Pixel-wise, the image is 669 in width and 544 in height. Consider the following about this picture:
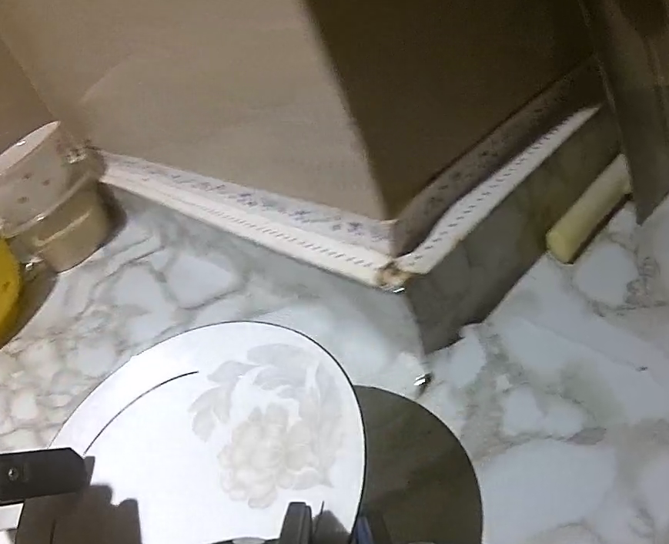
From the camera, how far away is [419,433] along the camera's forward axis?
0.818ft

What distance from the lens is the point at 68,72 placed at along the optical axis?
43.1 cm

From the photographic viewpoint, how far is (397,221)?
0.821 ft

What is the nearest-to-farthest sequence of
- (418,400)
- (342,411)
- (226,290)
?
(342,411)
(418,400)
(226,290)

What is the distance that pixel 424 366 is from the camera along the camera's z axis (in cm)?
27.6

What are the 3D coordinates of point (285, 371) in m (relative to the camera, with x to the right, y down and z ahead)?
(-0.016, 0.033, 0.188)

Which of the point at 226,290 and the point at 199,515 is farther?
the point at 226,290

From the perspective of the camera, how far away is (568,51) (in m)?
0.301

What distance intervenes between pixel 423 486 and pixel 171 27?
24.8cm

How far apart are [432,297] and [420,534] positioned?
0.106m

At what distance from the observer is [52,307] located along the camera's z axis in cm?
48.1

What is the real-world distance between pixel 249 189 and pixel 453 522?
0.214 m

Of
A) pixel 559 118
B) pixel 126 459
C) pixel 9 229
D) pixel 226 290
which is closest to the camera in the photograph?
pixel 126 459

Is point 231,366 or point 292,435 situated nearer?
point 292,435

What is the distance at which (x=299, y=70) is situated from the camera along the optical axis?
21.8 cm

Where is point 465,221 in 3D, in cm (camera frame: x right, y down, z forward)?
(6.0, -2.5, 26.4)

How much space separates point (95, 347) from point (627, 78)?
0.394 meters

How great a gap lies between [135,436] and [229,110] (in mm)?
168

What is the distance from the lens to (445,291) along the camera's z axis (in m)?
0.266

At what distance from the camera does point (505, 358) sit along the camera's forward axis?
26.5 centimetres

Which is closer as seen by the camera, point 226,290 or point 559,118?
point 559,118

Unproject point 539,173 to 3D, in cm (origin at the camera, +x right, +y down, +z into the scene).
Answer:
(10.7, -5.5, 28.9)

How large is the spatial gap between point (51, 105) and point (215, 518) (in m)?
0.524
